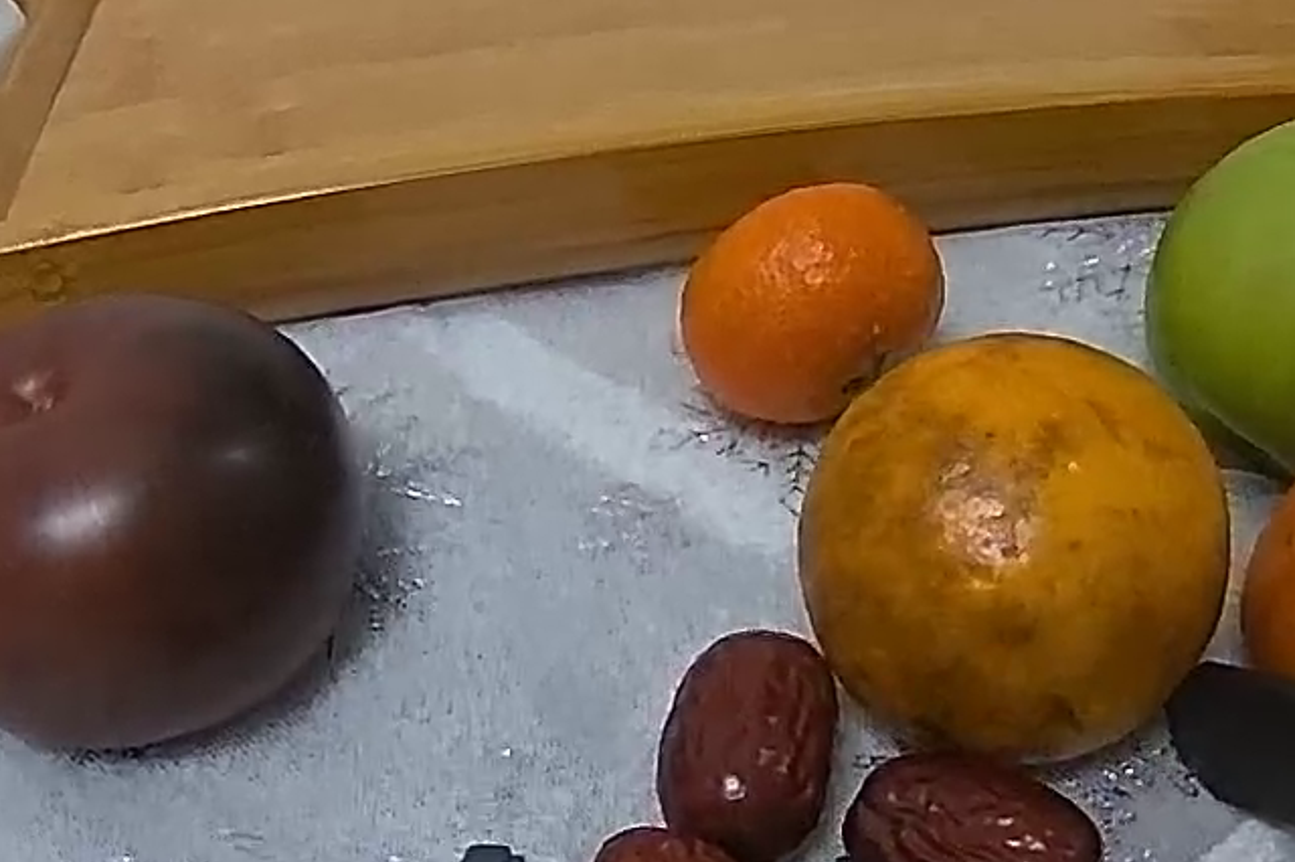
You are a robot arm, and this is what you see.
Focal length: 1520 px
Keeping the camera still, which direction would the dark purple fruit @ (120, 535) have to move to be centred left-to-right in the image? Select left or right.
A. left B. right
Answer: B
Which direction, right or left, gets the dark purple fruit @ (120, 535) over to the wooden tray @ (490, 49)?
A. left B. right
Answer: B
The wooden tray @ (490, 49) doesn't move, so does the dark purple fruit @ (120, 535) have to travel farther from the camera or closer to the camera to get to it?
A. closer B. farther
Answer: B
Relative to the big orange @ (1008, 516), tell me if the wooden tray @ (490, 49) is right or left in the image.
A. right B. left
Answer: B
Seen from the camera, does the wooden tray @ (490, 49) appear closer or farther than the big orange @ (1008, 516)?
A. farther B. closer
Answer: A
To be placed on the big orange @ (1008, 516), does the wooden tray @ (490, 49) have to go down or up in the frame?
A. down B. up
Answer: A
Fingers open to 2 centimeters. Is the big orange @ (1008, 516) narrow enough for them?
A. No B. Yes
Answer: A
